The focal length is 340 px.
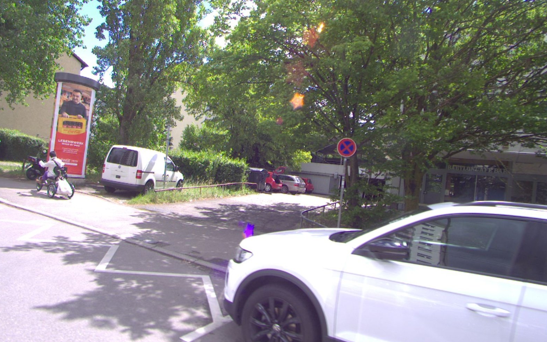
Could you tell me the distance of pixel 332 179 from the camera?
3440 cm

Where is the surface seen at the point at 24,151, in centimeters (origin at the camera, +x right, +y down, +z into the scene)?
(-1784, -135, 2383)

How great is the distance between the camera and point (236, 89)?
8.68 meters

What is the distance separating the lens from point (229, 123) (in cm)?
2585

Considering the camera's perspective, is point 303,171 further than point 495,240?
Yes

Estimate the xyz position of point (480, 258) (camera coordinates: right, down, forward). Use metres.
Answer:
(2.05, 0.84, 3.49)

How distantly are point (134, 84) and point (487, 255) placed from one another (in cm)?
1574

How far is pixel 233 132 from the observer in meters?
27.2

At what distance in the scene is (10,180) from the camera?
495 inches

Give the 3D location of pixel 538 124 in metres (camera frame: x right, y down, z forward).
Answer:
(5.55, -0.94, 7.46)

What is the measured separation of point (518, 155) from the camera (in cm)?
1651

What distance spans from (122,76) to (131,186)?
8.18 m

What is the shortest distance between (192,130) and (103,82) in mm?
27565

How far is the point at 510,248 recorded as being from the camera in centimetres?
335

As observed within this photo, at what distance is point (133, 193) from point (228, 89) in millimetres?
7362

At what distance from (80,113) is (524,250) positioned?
14.4 m

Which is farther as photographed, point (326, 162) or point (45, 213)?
point (326, 162)

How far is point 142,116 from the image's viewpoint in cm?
1707

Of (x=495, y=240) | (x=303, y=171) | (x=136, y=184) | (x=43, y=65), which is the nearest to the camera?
(x=495, y=240)

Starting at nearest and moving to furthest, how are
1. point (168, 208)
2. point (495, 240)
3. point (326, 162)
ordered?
1. point (495, 240)
2. point (168, 208)
3. point (326, 162)

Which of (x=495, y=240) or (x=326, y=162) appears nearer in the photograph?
(x=495, y=240)

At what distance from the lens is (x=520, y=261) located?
2206mm

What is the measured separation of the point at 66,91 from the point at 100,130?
15.4 feet
